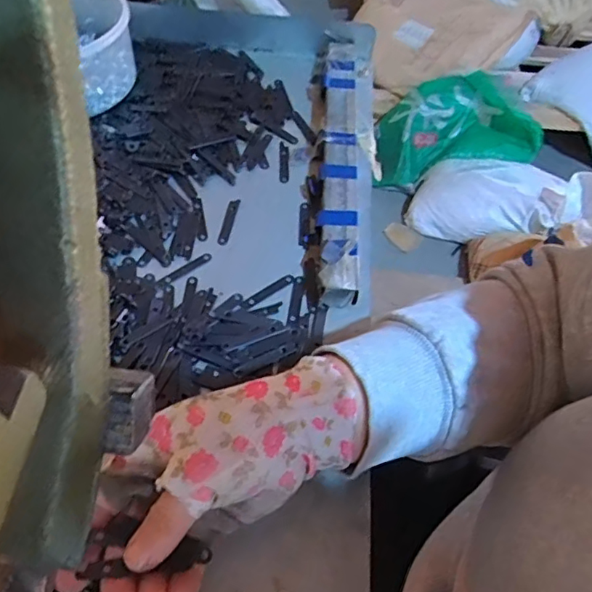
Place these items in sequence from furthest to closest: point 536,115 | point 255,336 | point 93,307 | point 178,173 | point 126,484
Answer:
point 536,115, point 178,173, point 255,336, point 126,484, point 93,307

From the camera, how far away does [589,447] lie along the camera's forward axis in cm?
26.4

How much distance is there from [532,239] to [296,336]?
3.874 ft

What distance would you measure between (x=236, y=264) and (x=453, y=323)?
0.19 m

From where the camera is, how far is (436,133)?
1705 millimetres

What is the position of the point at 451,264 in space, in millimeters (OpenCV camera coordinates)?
(446, -89, 1601)

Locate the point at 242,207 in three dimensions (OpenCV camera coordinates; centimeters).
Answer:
(-4.6, -7.6, 48.5)

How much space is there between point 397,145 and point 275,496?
1.56m

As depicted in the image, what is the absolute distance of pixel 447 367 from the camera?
12.01 inches

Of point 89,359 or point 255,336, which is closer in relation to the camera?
point 89,359

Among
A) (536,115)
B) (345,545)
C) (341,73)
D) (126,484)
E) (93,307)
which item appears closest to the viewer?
(93,307)

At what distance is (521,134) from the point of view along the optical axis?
1.75m

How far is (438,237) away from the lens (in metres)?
1.61

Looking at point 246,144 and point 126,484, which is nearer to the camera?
point 126,484

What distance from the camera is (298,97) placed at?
0.59 m

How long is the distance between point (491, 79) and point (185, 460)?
1826 mm

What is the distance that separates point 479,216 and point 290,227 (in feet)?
4.03

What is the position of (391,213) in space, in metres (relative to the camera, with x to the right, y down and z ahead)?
(0.282, -0.241, 1.656)

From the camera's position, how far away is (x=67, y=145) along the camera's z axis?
125 mm

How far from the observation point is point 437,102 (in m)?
1.74

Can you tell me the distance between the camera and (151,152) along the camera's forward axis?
0.51m

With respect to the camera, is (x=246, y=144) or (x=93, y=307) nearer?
(x=93, y=307)

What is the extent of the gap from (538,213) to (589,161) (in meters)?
0.48
